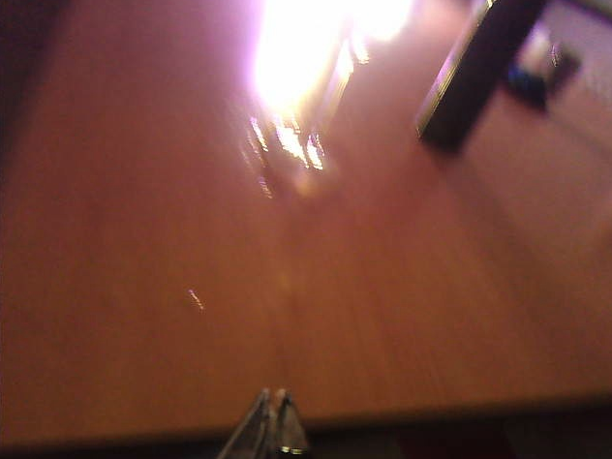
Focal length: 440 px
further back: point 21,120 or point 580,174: point 580,174
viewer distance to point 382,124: 53 cm
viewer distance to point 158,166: 33 cm
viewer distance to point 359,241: 34 cm
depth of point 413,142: 52 cm
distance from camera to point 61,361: 20 cm
